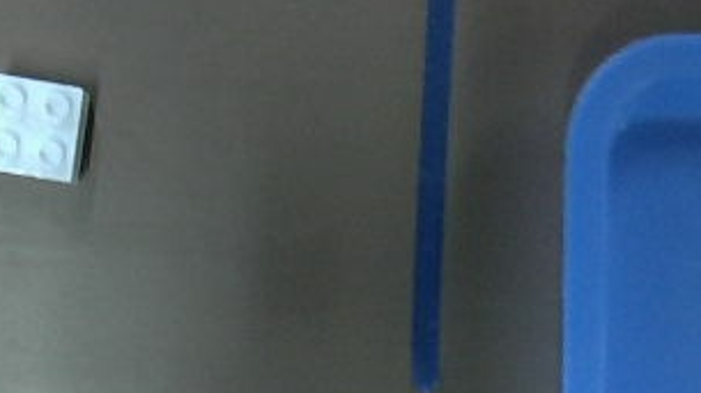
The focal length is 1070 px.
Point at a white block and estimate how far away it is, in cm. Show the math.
Pixel: (35, 118)
Endpoints: (28, 175), (41, 81)
Size in the image = sqrt((41 - 28)**2 + (175 - 81)**2) = 95 px
Actual size ~ 3.3 cm
Depth = focal length * actual size / size in the image = 1070 * 3.3 / 95 = 37.2 cm
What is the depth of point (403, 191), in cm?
38.9
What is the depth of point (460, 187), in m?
0.389
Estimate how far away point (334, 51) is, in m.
0.383
